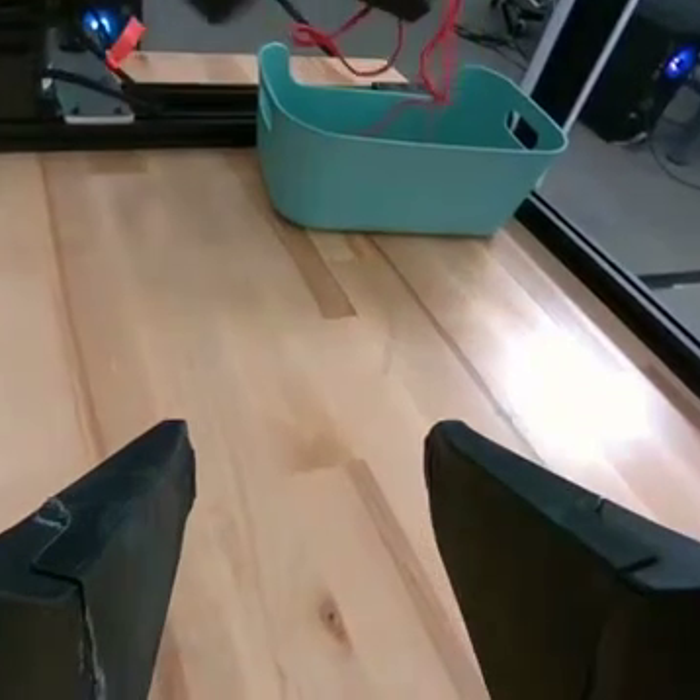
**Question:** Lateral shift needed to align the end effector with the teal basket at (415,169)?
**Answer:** right 9 cm

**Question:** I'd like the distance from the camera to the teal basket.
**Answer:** 41 cm

